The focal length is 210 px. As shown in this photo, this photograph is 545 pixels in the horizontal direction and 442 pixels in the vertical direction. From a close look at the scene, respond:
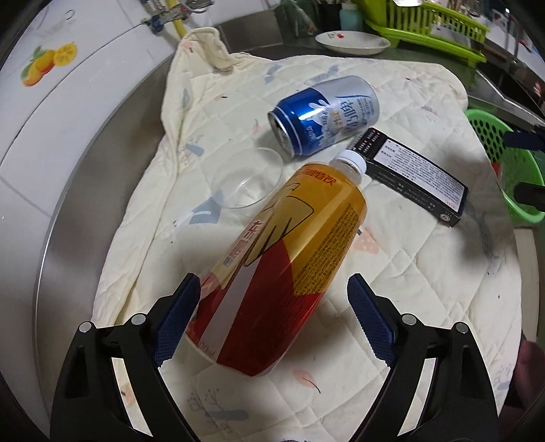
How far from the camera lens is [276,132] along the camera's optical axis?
0.208m

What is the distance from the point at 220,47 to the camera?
29.2 cm

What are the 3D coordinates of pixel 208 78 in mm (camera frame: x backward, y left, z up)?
(-350, 137, 295)

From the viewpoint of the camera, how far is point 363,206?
0.133m

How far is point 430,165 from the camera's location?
159 millimetres

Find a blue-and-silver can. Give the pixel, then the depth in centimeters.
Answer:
(327, 112), 16.9 centimeters

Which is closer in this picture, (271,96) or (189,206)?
(189,206)

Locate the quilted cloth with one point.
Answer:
(392, 265)

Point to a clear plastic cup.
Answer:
[245,180]

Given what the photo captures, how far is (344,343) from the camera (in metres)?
0.135

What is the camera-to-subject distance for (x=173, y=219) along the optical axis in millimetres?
227

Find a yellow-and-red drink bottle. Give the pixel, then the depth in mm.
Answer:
[273, 258], 107 mm

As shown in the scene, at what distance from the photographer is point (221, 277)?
0.356ft

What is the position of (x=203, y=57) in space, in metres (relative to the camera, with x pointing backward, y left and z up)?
(-0.306, 0.141, 0.322)

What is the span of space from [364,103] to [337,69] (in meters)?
0.200

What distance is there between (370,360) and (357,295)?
0.263 feet

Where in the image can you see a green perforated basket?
(511,170)

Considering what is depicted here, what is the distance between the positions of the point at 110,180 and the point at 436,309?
0.387m

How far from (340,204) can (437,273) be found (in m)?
0.115

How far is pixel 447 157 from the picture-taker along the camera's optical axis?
0.177 metres

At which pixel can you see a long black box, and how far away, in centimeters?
(412,173), 16.0 centimeters

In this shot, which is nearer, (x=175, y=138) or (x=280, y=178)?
(x=280, y=178)

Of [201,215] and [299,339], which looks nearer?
[299,339]
